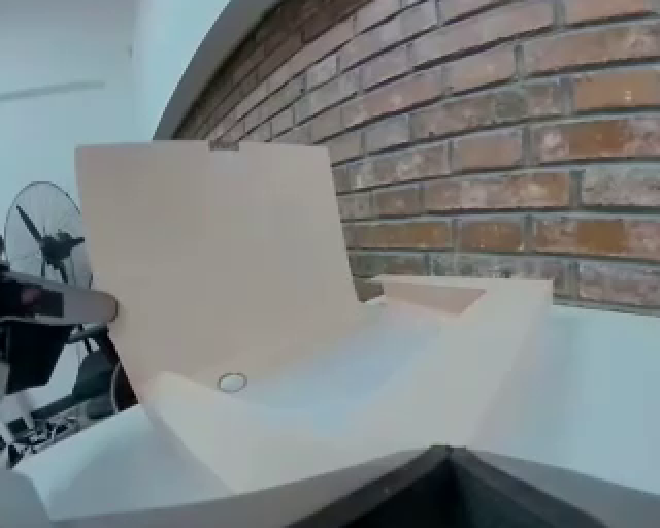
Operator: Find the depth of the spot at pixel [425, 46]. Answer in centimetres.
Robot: 42.3 cm.
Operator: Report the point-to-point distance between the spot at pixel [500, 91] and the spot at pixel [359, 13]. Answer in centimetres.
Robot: 34.7 cm.
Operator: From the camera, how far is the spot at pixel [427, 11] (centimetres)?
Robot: 40.6 cm.
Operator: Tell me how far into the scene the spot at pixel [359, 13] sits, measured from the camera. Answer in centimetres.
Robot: 52.1 cm.
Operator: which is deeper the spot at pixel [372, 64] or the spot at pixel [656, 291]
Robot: The spot at pixel [372, 64].
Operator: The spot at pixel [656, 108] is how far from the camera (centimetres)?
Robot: 19.1 cm.
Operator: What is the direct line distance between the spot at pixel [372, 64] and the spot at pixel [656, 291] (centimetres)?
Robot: 57.5 cm.
